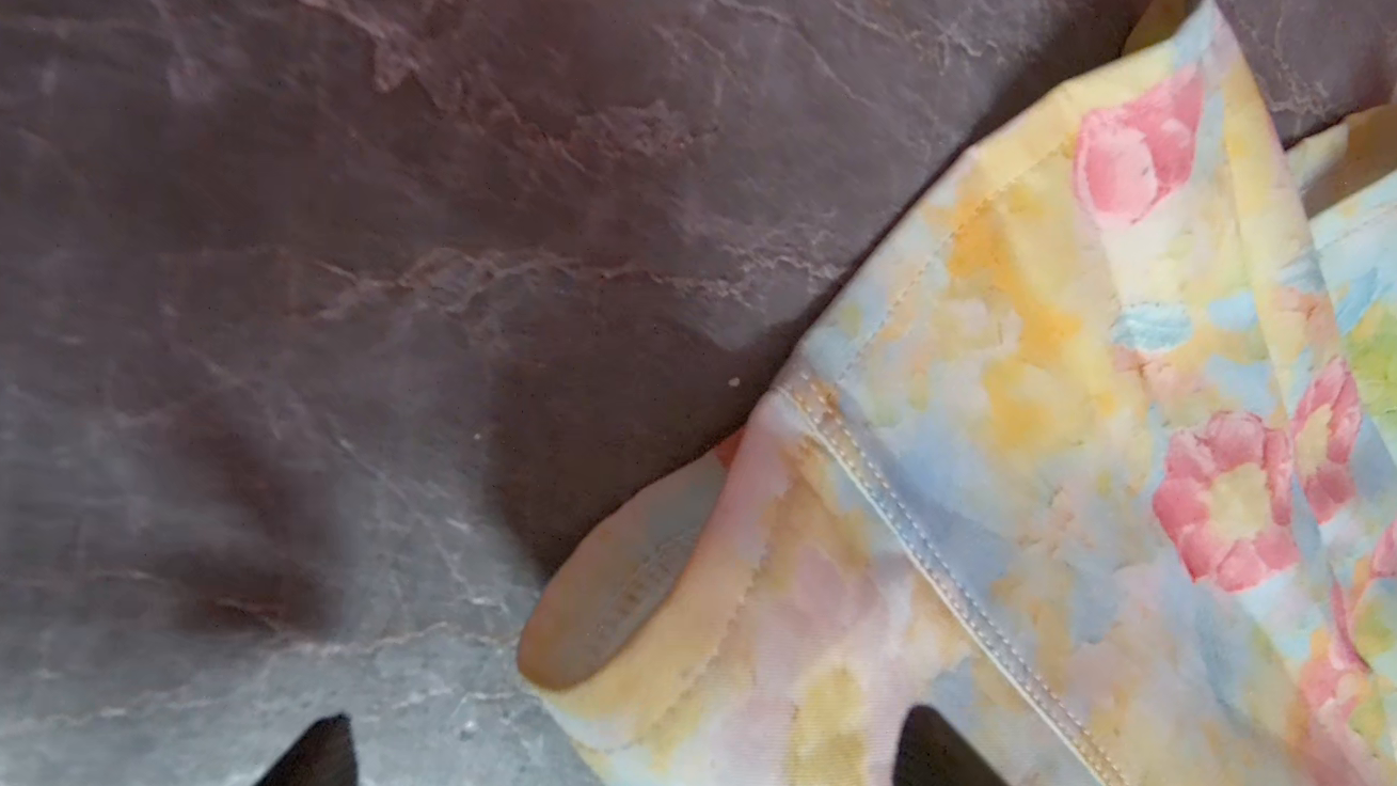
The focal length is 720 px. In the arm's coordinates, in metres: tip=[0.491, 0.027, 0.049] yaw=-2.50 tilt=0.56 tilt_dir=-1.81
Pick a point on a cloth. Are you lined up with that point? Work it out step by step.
Cloth: at (1070, 499)
Where the gripper would land: (615, 733)
Offset right in the picture ≈ 0.130 m
Offset up in the picture ≈ 0.005 m
Picture right, in the arm's axes = (cos(yaw), sin(yaw)) = (cos(-2.50), sin(-2.50)) = (-0.801, -0.598)
Picture up, in the arm's axes = (-sin(yaw), cos(yaw)) = (0.598, -0.801)
Move = offset right × picture right + offset up × picture up = 0.130 × (-0.801, -0.598) + 0.005 × (0.598, -0.801) = (-0.101, -0.082) m
Target = tip + move = (0.491, 0.027) + (-0.101, -0.082) = (0.390, -0.055) m
Length of the move = √((-0.101)² + (-0.082)²) = 0.130 m
Lined up (within 0.02 m)? 0.130 ≥ 0.02, so no
